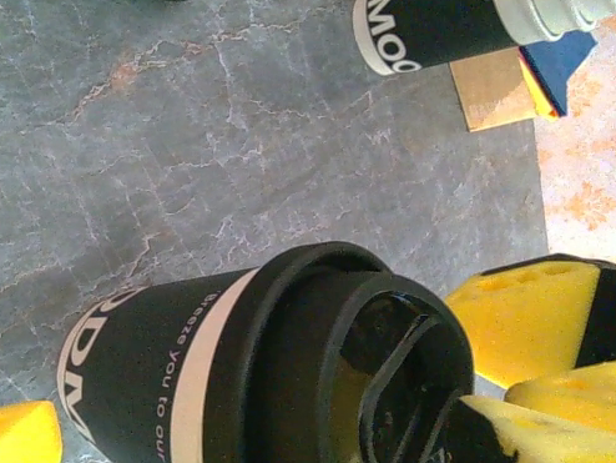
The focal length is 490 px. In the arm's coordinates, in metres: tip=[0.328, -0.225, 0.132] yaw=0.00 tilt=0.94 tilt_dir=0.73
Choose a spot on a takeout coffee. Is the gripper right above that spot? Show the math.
Takeout coffee: at (227, 403)
Spot straight below the gripper: (219, 415)
Error right in the image ~ -0.001 m
Error up in the image ~ 0.003 m
Image right, in the arm's axes = (cos(yaw), sin(yaw)) = (cos(0.00), sin(0.00)) = (1.000, 0.000)
Image up, in the arm's axes = (-sin(yaw), cos(yaw)) = (0.000, 1.000)
Move = error right * image right + error up * image up = -0.001 * (1.000, 0.000) + 0.003 * (0.000, 1.000) = (-0.001, 0.003) m
Target = tip + move = (0.328, -0.225) + (-0.001, 0.003) = (0.327, -0.222) m
Distance to move = sqrt((-0.001)**2 + 0.003**2) = 0.003 m
Lined up (within 0.02 m)? 0.003 < 0.02, so yes
